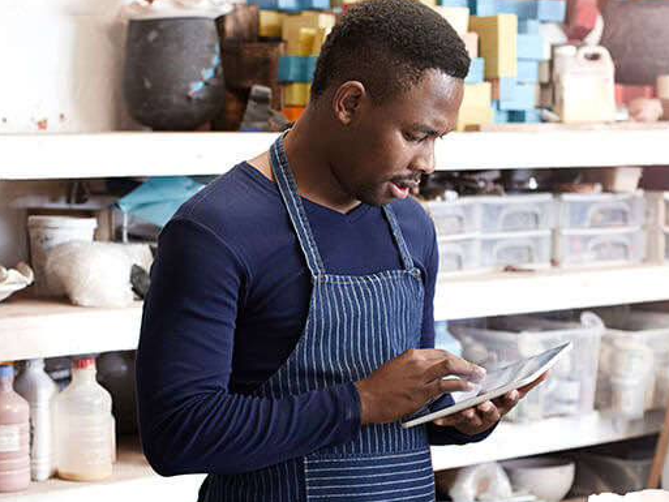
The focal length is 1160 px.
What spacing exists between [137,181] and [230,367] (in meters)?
1.61

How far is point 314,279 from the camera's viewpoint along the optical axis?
157 centimetres

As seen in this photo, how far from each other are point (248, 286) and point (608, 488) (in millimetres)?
2481

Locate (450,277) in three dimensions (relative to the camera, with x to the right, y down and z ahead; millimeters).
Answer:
(326, 73, 3269)

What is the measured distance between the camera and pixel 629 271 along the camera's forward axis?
3.44m

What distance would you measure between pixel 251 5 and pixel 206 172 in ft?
2.16

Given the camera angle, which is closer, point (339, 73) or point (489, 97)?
point (339, 73)

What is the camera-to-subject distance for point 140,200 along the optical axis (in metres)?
2.83

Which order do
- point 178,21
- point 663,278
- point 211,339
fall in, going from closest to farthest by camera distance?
point 211,339, point 178,21, point 663,278

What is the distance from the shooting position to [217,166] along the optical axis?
9.11 feet

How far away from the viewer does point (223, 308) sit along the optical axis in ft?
4.82

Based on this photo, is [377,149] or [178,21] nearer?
[377,149]

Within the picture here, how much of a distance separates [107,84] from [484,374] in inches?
73.2

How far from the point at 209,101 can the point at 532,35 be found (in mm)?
1004

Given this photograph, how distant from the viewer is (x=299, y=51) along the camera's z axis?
3035mm

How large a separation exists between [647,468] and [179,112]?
1.83m

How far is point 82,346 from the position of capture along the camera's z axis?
2620mm

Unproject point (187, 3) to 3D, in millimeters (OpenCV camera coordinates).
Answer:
(-368, -618, 2901)

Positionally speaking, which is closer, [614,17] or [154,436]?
[154,436]

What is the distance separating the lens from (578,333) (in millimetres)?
3365

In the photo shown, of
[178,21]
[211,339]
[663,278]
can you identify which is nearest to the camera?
[211,339]

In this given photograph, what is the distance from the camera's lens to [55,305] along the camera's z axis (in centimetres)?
272

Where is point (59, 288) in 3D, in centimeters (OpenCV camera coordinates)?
(-66, 9, 281)
